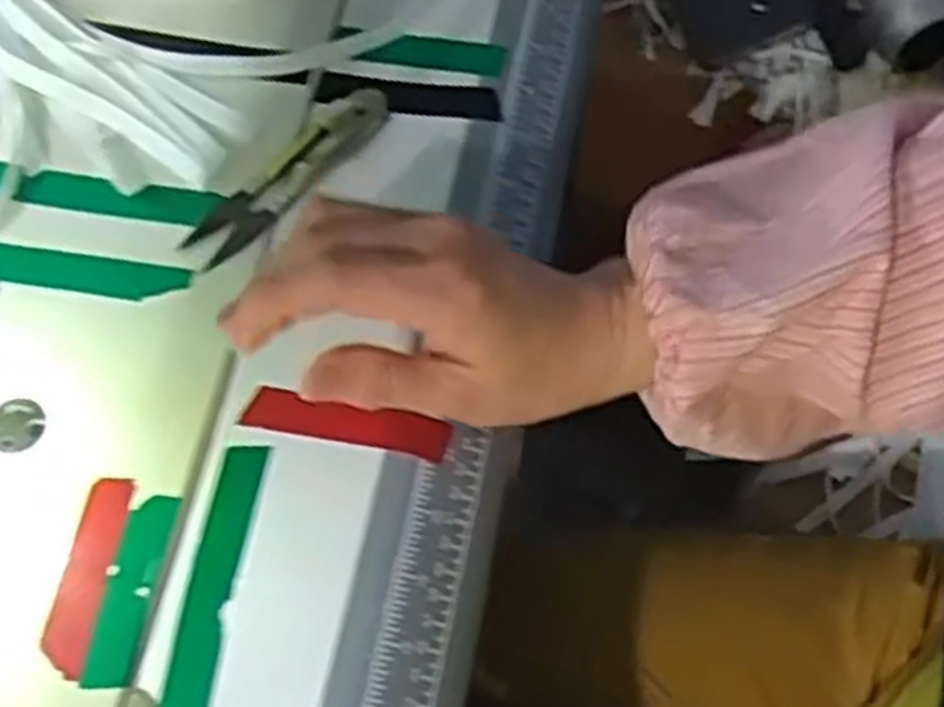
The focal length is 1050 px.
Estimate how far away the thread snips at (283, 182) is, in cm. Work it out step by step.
Edge pixels: (201, 271), (386, 104)
Actual span ≈ 10.1 cm
Span in pixels = √((386 − 201)² + (271 − 104)²) = 249 px
Distance from the camera = focal length × actual span / span in pixels = 1050 × 10.1 / 249 = 42.6 cm
